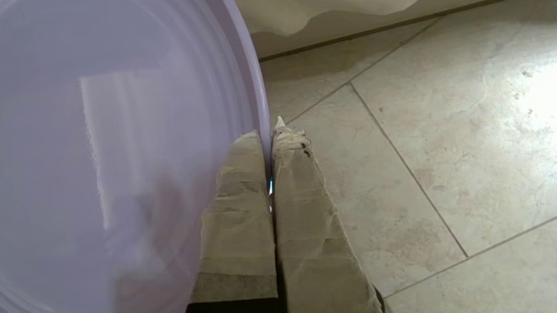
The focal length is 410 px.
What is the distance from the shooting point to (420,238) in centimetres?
66.2

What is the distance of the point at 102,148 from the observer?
16.7 centimetres

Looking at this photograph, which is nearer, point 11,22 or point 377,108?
point 11,22

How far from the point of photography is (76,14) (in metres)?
0.15

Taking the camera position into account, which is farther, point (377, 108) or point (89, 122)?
point (377, 108)

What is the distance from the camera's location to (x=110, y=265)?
17.2 cm

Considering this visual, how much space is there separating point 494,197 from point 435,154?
10.2 cm

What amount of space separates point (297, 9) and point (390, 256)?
0.43 metres

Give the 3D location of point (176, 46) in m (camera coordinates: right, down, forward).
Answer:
(-0.039, -0.042, 0.152)

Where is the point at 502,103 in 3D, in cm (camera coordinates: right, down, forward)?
(32.4, -7.8, 62.4)

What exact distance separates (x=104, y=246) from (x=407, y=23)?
613mm

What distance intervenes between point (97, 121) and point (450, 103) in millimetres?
590

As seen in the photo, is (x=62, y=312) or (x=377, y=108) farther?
(x=377, y=108)

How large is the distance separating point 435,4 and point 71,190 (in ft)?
1.85

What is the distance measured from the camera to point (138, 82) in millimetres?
158

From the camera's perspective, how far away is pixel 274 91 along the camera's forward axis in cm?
73.8

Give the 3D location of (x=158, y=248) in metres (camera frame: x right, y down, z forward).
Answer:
(-0.052, 0.040, 0.167)

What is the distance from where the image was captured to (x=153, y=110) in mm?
160

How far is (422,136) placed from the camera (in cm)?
65.8

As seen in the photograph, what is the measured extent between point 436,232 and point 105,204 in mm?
588

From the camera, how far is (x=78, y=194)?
6.75 inches
